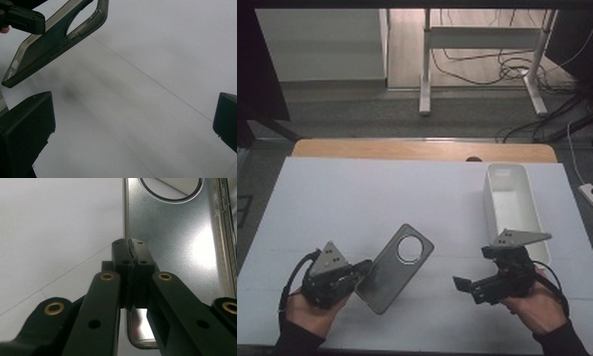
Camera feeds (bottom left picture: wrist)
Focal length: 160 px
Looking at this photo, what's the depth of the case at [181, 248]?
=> 4.9 inches
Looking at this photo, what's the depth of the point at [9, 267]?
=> 7.7 inches
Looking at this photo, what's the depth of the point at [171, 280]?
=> 2.8 inches
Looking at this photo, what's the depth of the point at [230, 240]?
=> 5.2 inches
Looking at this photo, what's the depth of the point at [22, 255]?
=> 8.2 inches
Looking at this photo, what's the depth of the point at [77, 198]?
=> 11.3 inches
